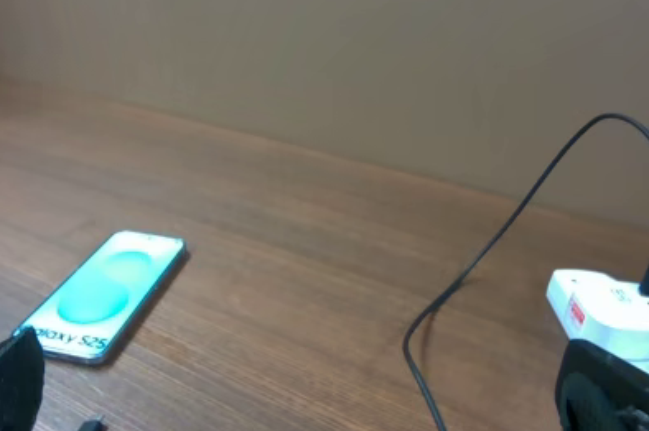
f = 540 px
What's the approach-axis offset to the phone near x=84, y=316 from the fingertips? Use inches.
8.7 inches from the fingertips.
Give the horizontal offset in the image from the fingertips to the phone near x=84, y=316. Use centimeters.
Roughly 15.2 centimeters left for the phone near x=84, y=316.
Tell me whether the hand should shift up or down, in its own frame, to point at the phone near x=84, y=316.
It's down in the gripper's frame.
